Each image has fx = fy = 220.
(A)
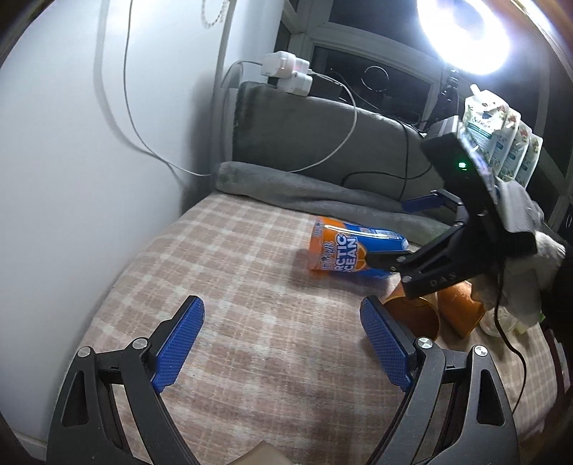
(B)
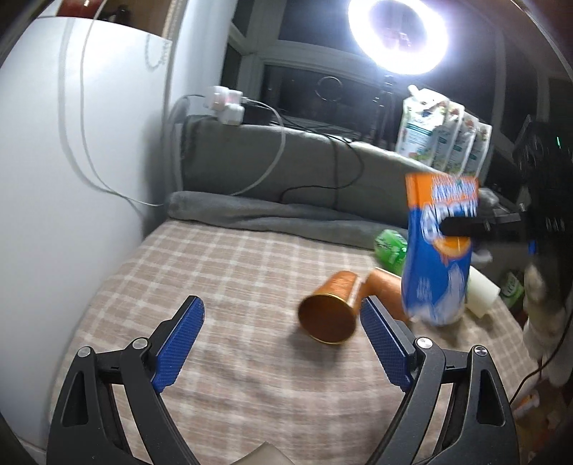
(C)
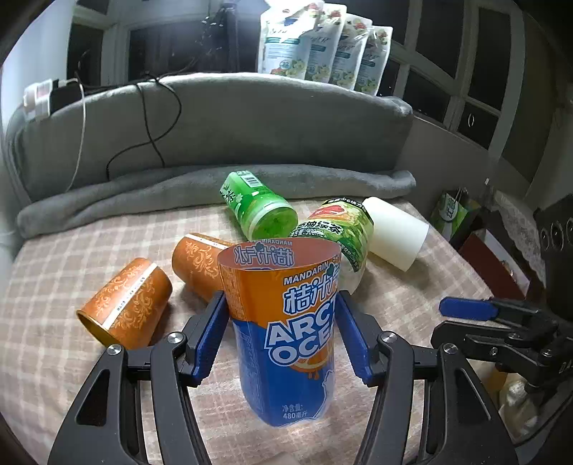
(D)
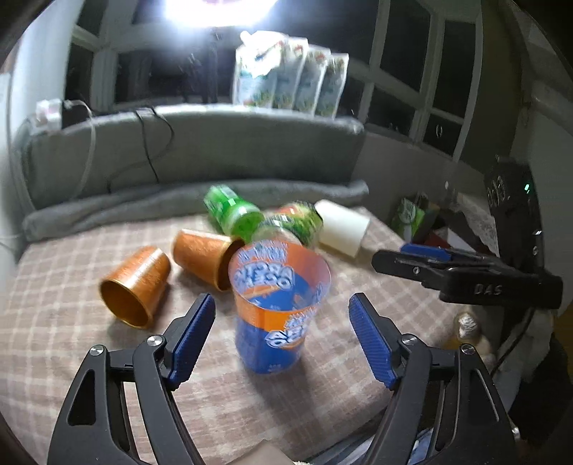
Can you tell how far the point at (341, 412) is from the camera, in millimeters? 163 mm
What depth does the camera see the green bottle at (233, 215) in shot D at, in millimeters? 320 mm
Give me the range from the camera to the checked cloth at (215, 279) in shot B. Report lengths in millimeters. 306 mm
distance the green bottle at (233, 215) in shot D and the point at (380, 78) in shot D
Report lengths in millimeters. 1563 mm
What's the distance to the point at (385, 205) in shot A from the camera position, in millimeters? 372 mm
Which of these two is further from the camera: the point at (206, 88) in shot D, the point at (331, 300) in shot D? the point at (206, 88) in shot D
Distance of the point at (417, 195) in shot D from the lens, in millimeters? 762 mm
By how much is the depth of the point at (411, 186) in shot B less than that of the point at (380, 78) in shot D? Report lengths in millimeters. 1005 mm
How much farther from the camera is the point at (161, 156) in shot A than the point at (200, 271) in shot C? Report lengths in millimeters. 108 mm
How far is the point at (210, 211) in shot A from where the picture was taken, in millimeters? 339 mm
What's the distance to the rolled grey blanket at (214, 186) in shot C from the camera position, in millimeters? 317 mm
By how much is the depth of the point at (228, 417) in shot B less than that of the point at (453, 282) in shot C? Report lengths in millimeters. 116 mm
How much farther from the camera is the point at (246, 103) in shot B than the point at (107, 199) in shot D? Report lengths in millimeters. 58 mm
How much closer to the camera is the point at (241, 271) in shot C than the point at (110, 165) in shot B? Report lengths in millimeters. 178 mm
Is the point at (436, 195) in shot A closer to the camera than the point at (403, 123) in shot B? yes
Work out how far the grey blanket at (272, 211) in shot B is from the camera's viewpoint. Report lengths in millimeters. 430 mm
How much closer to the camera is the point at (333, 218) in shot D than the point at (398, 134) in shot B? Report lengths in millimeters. 166 mm
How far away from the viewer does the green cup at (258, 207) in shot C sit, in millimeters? 242 mm
